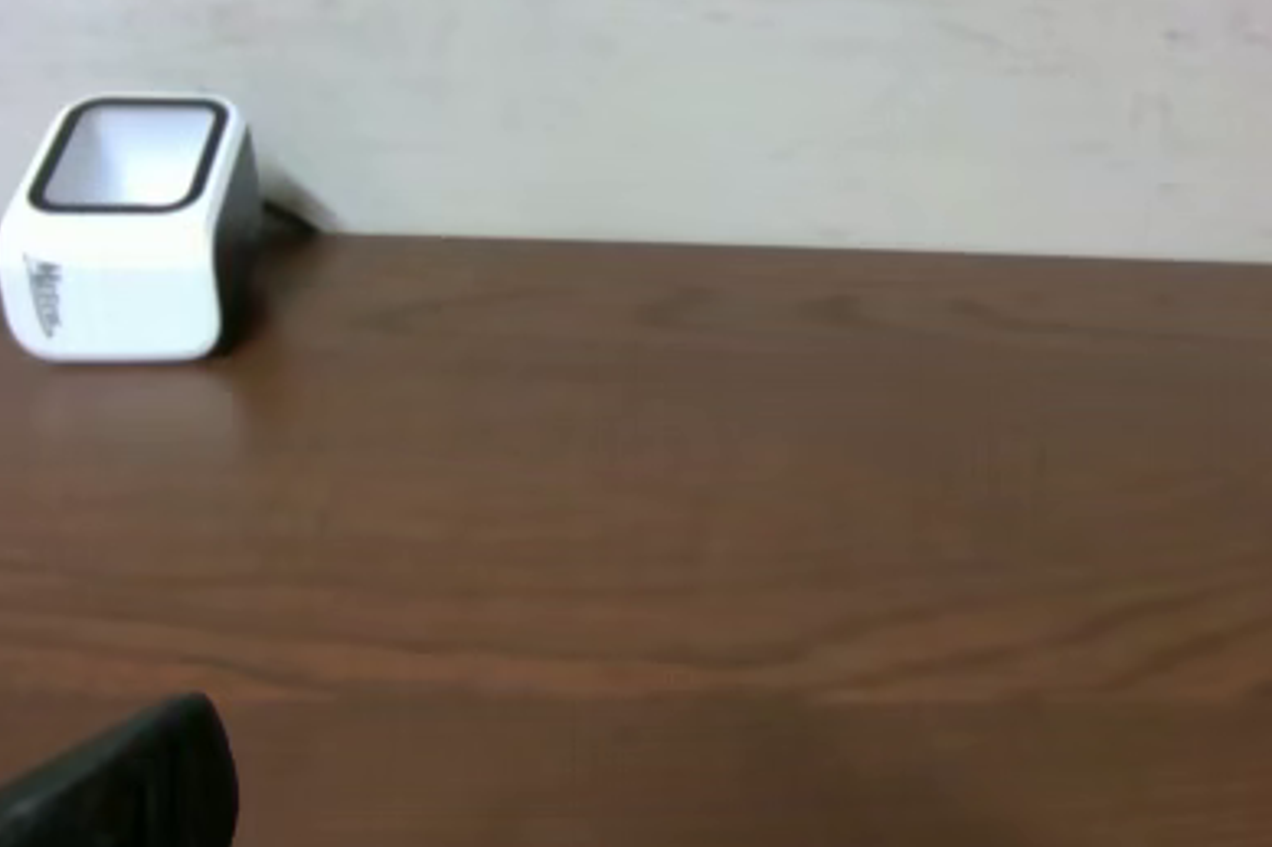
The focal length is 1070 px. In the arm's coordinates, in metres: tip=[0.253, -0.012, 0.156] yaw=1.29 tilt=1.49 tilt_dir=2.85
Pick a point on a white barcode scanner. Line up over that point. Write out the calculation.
White barcode scanner: at (125, 240)
Going straight down, the gripper lands: below the picture
Error right in the picture ≈ -0.259 m
Error up in the picture ≈ 0.352 m
Picture right, in the arm's axes = (cos(yaw), sin(yaw)) = (cos(1.29), sin(1.29)) = (0.277, 0.961)
Picture up, in the arm's axes = (-sin(yaw), cos(yaw)) = (-0.961, 0.277)
Move = error right * picture right + error up * picture up = -0.259 * (0.277, 0.961) + 0.352 * (-0.961, 0.277) = (-0.410, -0.151) m
Target = tip + move = (0.253, -0.012) + (-0.410, -0.151) = (-0.157, -0.163) m
Length of the move = sqrt((-0.410)^2 + (-0.151)^2) = 0.437 m
Lined up before the move (within 0.02 m)? 0.437 >= 0.02, so no
